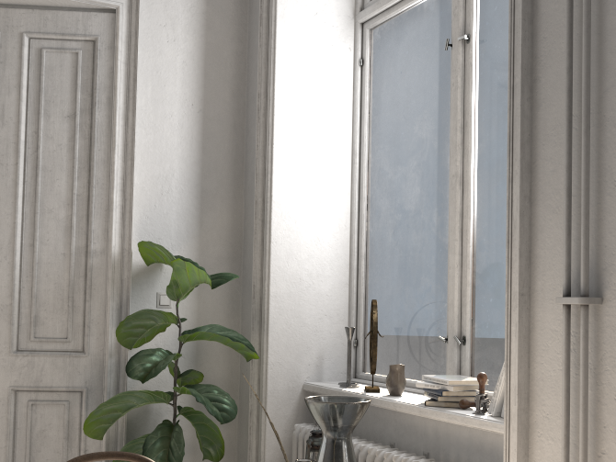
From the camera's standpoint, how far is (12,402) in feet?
13.2

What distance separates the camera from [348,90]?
14.3 feet

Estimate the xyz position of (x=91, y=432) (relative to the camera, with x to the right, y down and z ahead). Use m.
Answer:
(-1.01, 0.94, 3.79)

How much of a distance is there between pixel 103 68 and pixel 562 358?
114 inches

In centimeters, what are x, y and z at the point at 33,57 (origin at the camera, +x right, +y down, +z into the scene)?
(-139, -88, 419)

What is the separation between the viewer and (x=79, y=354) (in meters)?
4.04

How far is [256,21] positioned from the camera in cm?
445

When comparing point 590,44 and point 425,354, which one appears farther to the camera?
point 425,354

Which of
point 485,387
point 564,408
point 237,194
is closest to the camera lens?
point 564,408

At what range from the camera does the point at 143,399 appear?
150 inches

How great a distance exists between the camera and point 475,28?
3550 millimetres

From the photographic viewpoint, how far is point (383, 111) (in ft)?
13.7

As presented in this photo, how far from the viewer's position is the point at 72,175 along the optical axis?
415 centimetres

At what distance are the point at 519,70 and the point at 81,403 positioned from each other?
2713mm

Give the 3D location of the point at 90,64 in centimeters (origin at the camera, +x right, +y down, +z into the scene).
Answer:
(-110, -84, 421)

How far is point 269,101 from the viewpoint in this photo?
4.18 meters

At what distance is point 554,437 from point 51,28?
3.21 m

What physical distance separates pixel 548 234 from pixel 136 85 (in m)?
2.52

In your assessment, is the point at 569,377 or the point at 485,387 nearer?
the point at 569,377

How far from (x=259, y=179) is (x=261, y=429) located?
1.26 meters

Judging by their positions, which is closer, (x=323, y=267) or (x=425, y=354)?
(x=425, y=354)

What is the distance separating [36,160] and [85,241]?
0.48m

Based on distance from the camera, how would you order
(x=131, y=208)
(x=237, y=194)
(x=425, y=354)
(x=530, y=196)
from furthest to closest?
(x=237, y=194) > (x=131, y=208) > (x=425, y=354) > (x=530, y=196)
